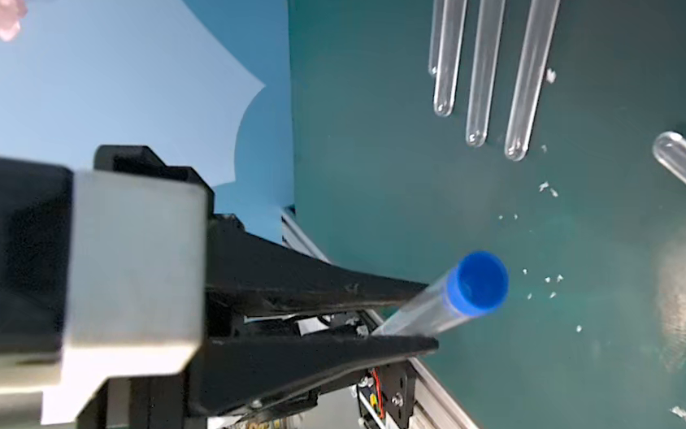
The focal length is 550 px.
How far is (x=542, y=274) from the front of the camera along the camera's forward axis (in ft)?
1.068

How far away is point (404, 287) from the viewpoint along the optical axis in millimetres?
197

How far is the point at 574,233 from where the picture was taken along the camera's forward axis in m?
0.295

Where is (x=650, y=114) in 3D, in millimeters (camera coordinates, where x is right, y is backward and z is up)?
(147, -240, 47)

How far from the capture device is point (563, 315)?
308 mm

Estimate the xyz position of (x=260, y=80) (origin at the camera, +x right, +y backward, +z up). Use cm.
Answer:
(-8.9, -78.3, 15.5)

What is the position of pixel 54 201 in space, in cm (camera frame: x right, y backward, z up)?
(-4.7, -11.5, 0.1)

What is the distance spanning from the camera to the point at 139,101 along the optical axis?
29.88 inches

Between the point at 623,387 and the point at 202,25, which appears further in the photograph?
the point at 202,25

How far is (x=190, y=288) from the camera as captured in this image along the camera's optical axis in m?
0.115

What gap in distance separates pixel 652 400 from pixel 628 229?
3.39 inches

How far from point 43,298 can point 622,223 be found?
0.244 m

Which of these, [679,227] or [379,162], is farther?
[379,162]

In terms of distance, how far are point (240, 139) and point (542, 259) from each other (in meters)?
0.549

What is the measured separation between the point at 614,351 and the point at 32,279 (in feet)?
0.858

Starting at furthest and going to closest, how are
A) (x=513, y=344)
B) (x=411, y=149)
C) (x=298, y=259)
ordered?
(x=411, y=149) → (x=513, y=344) → (x=298, y=259)

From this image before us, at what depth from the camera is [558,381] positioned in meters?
0.318

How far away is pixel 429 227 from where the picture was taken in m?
0.455

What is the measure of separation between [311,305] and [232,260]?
2.7cm

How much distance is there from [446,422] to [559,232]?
222 millimetres

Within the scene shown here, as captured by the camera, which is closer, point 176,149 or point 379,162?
point 379,162

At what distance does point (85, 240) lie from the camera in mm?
114

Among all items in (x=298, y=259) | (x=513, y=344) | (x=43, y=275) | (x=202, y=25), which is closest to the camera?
(x=43, y=275)
